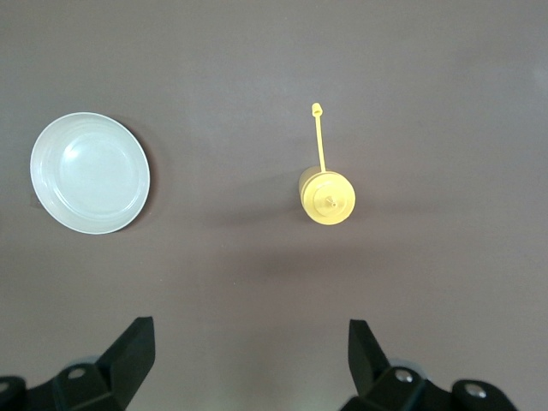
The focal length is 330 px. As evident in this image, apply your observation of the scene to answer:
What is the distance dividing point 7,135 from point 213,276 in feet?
1.382

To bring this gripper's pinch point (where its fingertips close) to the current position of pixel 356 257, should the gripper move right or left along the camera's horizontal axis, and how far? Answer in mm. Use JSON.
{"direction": "right", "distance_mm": 149}

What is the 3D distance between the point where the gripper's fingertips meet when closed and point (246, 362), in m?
0.507

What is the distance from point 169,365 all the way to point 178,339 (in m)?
0.058

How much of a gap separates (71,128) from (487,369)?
2.750ft

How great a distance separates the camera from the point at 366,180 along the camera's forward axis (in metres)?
0.547

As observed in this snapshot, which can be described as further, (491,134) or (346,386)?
(346,386)

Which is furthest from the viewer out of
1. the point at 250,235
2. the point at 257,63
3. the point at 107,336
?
the point at 107,336

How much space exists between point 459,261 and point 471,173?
0.151 m

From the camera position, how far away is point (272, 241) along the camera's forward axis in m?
0.570

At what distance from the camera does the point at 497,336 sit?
0.588m

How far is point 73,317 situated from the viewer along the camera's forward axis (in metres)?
0.609

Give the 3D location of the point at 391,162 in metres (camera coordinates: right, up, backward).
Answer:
(0.189, 0.073, -0.540)

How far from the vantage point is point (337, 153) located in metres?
0.540

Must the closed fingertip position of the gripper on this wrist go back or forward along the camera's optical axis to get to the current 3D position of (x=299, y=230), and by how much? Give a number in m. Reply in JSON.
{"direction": "forward", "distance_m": 0.401}

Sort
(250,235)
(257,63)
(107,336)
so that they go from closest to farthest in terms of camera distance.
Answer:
(257,63)
(250,235)
(107,336)

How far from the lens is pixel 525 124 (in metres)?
0.523

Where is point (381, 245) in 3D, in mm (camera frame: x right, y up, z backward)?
(180, -66, -565)

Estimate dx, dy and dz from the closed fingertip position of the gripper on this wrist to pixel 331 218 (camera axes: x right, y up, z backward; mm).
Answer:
(76, 46, -225)

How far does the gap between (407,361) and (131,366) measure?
0.603 meters

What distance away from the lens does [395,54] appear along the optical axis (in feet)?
1.676

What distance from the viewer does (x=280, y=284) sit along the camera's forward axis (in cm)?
58.4

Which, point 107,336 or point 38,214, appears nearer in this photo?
point 38,214

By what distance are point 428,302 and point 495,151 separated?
0.911 ft

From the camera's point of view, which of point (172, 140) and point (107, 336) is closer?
point (172, 140)

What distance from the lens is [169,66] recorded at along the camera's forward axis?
0.525m

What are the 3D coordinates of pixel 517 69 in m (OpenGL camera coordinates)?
(0.374, 0.213, -0.509)
